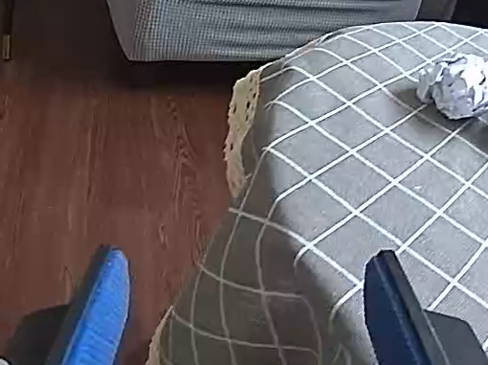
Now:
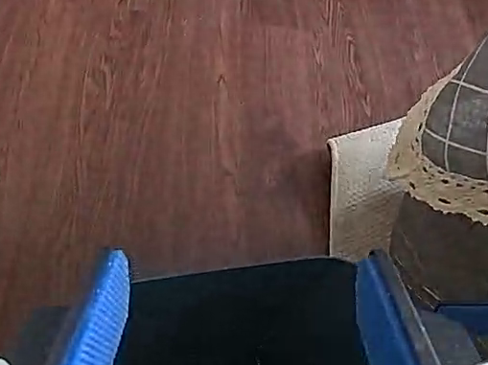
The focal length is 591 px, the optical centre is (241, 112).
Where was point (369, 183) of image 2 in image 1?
hidden
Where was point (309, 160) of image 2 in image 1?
hidden
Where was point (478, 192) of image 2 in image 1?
out of view
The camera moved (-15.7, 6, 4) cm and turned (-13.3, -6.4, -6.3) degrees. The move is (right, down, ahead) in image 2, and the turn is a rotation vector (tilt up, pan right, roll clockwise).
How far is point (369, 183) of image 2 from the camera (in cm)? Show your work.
Same point in image 1: hidden, so can't triangulate
Depth ≈ 75.0 cm
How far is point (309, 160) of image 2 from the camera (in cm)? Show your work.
Same point in image 1: hidden, so can't triangulate
Depth ≈ 81.7 cm
